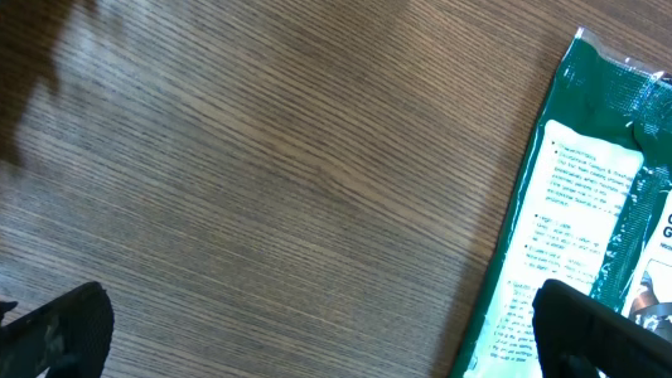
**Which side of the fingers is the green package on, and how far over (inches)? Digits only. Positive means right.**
5.7

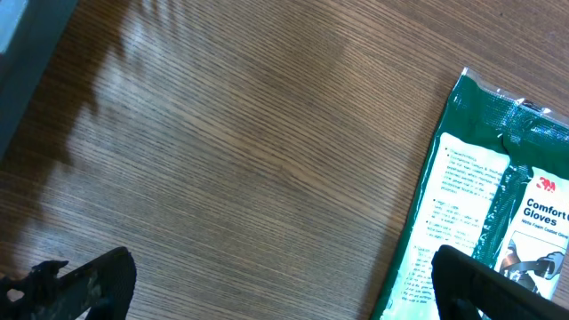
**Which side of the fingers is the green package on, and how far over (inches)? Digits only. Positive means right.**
5.7

